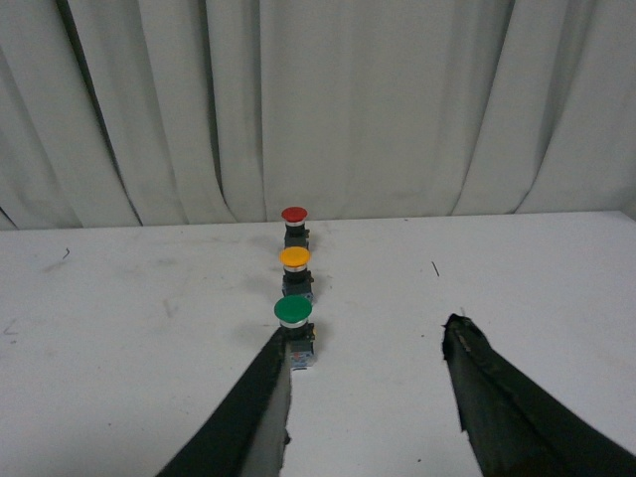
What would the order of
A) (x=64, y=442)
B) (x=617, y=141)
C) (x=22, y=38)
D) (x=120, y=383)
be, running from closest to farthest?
(x=64, y=442), (x=120, y=383), (x=22, y=38), (x=617, y=141)

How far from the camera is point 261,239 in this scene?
657mm

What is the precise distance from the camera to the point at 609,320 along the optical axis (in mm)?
477

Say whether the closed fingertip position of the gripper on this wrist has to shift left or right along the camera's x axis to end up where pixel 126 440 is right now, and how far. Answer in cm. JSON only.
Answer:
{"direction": "left", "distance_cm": 18.5}

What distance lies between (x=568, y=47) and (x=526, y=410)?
643 millimetres

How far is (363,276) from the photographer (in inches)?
22.19

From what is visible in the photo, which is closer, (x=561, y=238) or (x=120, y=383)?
(x=120, y=383)

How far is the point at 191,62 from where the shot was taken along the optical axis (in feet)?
1.74

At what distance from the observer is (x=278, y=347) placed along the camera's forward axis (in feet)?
0.29

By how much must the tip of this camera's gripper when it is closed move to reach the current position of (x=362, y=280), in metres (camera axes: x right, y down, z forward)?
(0.053, 0.030, 0.457)

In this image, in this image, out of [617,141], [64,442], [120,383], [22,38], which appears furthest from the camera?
[617,141]

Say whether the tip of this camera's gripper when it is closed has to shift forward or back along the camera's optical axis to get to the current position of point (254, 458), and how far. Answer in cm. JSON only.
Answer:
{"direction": "back", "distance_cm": 3.2}

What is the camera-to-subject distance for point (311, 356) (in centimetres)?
41.5

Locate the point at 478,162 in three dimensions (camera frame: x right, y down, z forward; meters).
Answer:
(0.256, -0.130, 0.632)

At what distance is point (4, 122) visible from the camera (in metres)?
0.59

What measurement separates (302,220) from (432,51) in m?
0.29

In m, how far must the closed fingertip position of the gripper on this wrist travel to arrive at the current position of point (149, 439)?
0.35

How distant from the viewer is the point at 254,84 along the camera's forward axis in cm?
56.2

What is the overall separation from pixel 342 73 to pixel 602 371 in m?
0.48

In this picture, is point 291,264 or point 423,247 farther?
point 423,247

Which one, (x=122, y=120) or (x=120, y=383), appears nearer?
(x=120, y=383)

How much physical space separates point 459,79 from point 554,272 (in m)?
0.31

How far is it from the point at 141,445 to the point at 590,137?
2.389 ft

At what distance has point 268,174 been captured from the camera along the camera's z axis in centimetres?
64.5

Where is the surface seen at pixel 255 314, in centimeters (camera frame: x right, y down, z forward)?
(-8.0, 9.0, 50.2)

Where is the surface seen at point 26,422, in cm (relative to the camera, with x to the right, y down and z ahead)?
(-28.4, 17.4, 38.0)

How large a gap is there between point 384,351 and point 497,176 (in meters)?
0.38
